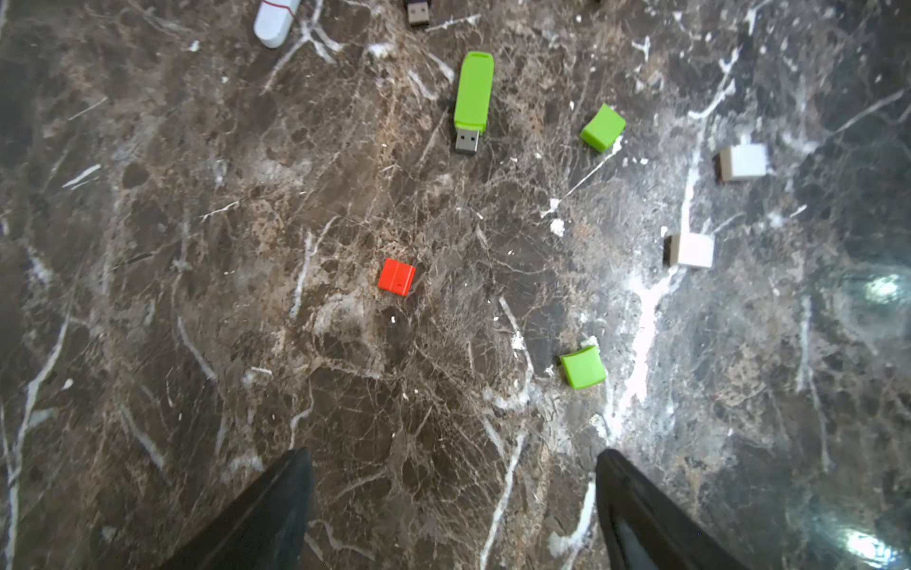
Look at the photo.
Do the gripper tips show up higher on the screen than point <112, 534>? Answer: yes
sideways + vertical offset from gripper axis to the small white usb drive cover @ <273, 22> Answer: left by 0.109 meters, up by 0.134 meters
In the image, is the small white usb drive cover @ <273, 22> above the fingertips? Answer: yes
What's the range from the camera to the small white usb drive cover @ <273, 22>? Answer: about 0.194 meters
